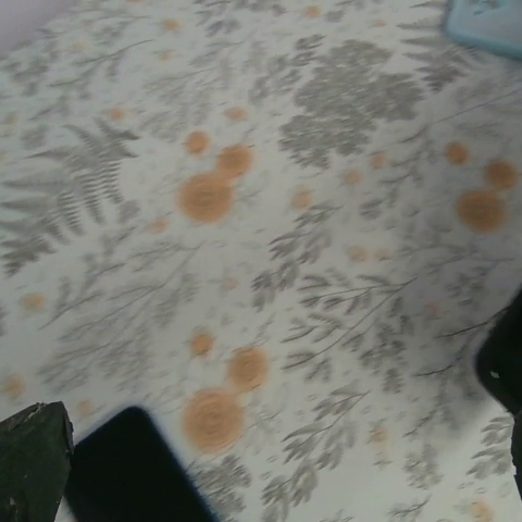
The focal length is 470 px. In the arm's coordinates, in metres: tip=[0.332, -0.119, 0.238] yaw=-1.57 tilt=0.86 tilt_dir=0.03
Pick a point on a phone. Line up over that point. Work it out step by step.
Phone: pixel (129, 484)
Where the gripper would land: (300, 457)
Gap right in the picture: about -0.109 m
Gap up in the picture: about -0.017 m
Picture right, in the arm's axes = (cos(yaw), sin(yaw)) = (cos(-1.57), sin(-1.57)) = (0.001, -1.000)
Picture up, in the arm's axes = (-sin(yaw), cos(yaw)) = (1.000, 0.001)
Move = gap right * picture right + gap up * picture up = -0.109 * (0.001, -1.000) + (-0.017) * (1.000, 0.001) = (-0.017, 0.109) m
Goal = tip + move = (0.332, -0.119) + (-0.017, 0.109) = (0.315, -0.010) m
Distance to move = sqrt((-0.017)^2 + 0.109^2) = 0.110 m
Already lined up (within 0.02 m)? 0.110 >= 0.02, so no
